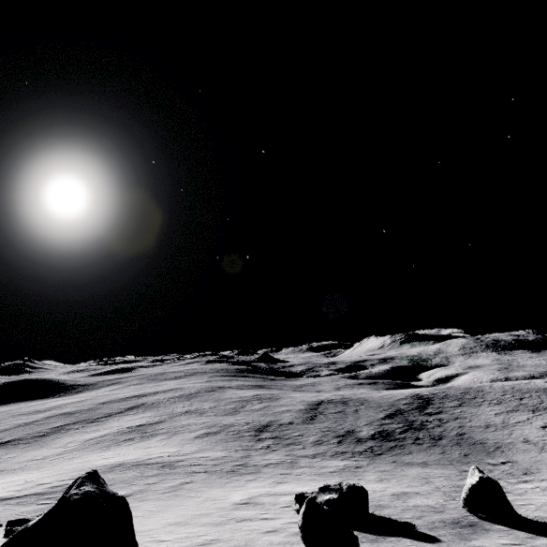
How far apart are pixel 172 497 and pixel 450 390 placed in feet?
196

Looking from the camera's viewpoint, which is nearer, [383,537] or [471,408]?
[383,537]

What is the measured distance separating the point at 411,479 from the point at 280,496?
12.6 metres

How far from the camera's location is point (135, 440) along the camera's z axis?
40705 millimetres

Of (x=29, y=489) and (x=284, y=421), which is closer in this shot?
(x=29, y=489)

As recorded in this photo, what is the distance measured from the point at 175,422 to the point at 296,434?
903 inches

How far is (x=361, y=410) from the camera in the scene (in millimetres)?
48263

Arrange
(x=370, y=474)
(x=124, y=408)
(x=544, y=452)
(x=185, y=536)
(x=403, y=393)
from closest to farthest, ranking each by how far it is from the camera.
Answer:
(x=185, y=536) → (x=370, y=474) → (x=544, y=452) → (x=403, y=393) → (x=124, y=408)

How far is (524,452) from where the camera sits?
29303 mm

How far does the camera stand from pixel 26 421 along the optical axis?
65915 millimetres

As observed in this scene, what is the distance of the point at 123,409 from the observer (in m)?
67.6

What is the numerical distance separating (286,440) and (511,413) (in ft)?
109

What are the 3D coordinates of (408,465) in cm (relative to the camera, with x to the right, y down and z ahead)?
(1277, 1834, 2749)

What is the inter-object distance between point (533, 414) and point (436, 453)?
21.9 meters

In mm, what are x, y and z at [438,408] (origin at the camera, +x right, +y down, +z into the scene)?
(26283, 21824, 46585)

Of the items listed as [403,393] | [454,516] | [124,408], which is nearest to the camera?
[454,516]

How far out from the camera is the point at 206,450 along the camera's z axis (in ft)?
104

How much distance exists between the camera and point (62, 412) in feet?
238

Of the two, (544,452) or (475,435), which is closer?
(544,452)

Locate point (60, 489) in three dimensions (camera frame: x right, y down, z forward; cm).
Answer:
(-1458, 1493, 2016)

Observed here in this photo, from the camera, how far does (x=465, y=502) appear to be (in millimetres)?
14661

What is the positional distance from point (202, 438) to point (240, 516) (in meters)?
26.5

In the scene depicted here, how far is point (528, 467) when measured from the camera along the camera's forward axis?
26.2 meters
